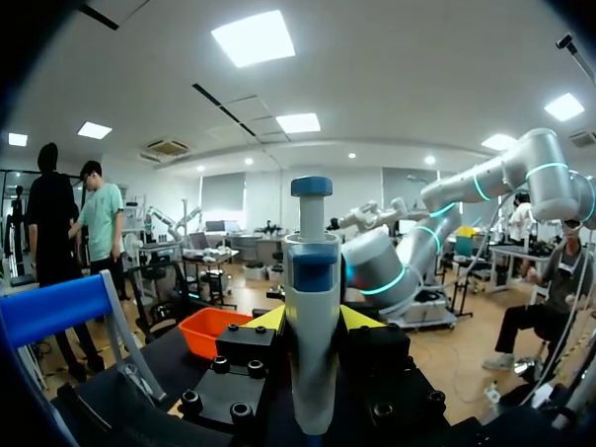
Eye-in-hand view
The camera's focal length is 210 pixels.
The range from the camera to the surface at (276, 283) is 358.2 centimetres.
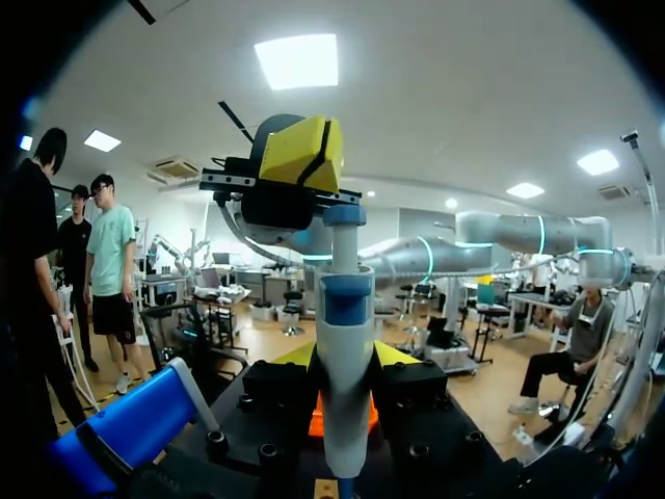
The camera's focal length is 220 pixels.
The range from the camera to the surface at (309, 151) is 8.2 centimetres.
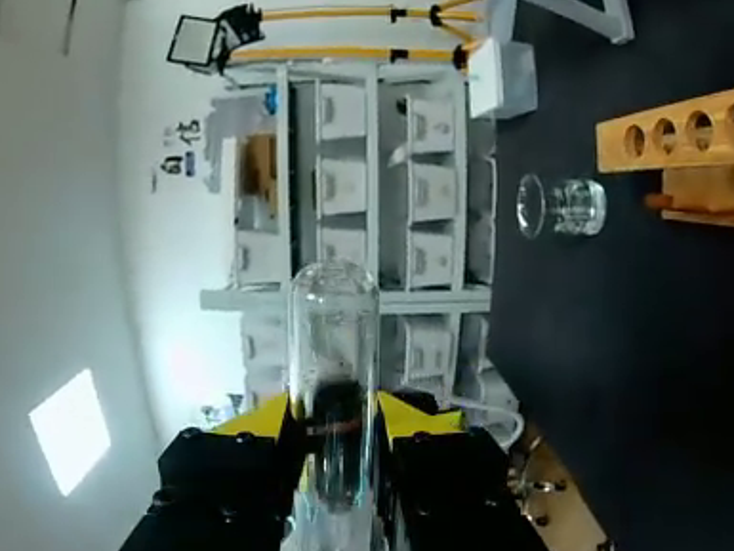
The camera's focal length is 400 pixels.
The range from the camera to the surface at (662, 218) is 27.2 centimetres.
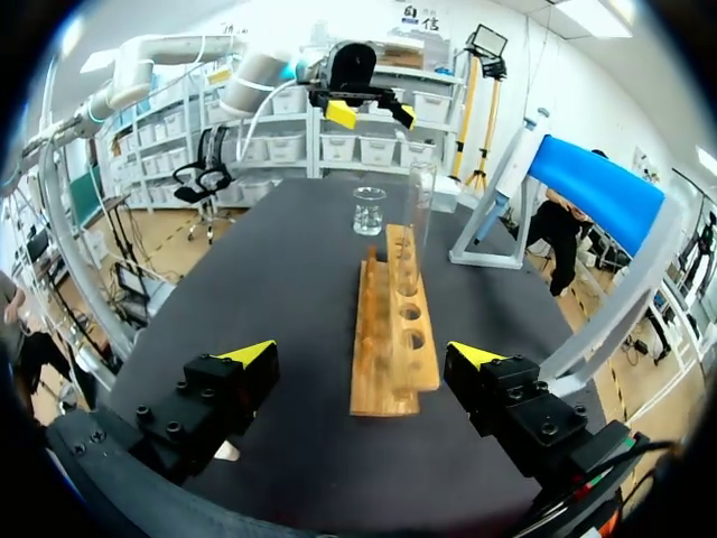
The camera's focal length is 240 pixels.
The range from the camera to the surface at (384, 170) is 182.4 centimetres.
